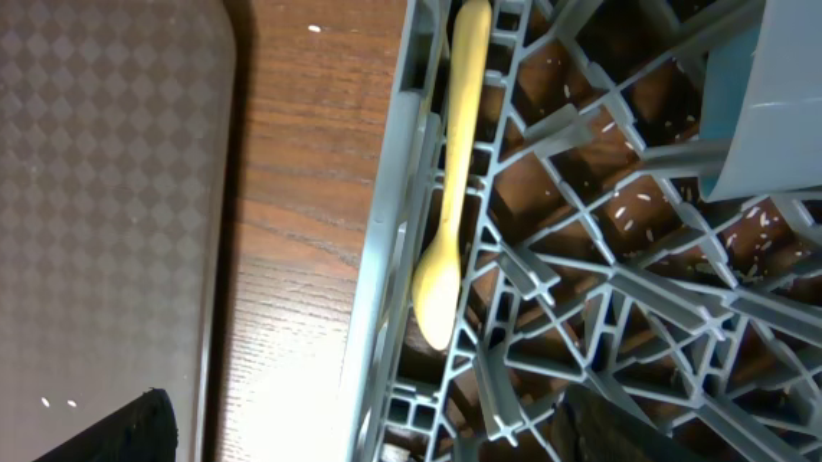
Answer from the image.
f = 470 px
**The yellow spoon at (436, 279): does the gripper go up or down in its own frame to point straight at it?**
Down.

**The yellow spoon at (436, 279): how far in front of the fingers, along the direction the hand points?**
12.3 cm.

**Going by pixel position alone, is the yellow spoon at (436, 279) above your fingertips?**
Yes.

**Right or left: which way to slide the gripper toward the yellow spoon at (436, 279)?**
Right.

